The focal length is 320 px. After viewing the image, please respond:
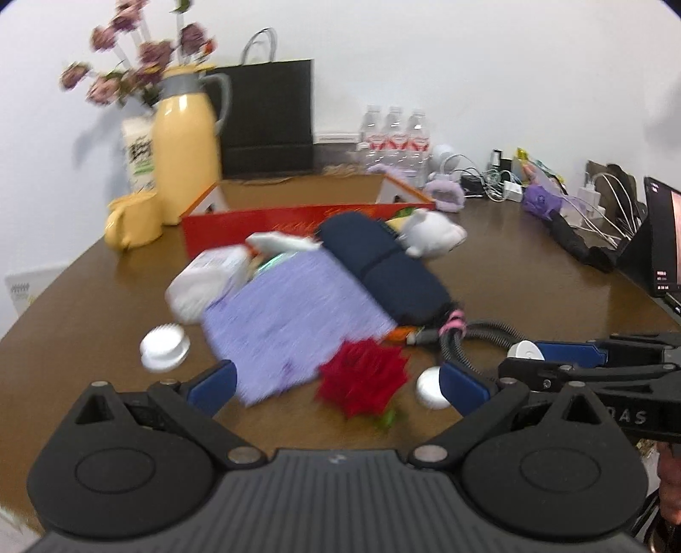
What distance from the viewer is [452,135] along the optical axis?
808 mm

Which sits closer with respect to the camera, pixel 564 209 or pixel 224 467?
pixel 224 467

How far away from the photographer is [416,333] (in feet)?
0.809

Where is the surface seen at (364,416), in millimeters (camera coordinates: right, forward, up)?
(17, 190, -84)

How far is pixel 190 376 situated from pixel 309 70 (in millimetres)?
643

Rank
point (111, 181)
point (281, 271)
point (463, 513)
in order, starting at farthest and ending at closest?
point (111, 181) > point (281, 271) > point (463, 513)

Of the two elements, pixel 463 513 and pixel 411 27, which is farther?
pixel 411 27

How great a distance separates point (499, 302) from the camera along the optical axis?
1.026 ft

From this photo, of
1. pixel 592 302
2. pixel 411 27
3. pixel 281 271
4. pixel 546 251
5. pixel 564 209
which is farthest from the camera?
pixel 411 27

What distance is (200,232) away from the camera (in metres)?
0.357

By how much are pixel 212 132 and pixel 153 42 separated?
0.826ft

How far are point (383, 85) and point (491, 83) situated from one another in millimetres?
353

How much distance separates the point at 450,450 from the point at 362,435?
0.128 meters

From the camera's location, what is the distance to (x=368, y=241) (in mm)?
291

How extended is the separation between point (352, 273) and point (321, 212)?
122 mm

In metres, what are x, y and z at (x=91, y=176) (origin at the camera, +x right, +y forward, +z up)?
(-0.705, 0.667, 0.307)

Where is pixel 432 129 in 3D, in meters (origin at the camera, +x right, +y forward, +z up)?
(0.263, 0.793, 0.434)

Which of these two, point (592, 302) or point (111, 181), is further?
point (111, 181)

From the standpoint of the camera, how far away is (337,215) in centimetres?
31.2

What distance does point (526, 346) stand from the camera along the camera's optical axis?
18.6 centimetres

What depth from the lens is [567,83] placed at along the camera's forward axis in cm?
74.3

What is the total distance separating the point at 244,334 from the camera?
0.741 ft

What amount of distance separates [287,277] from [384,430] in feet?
0.448
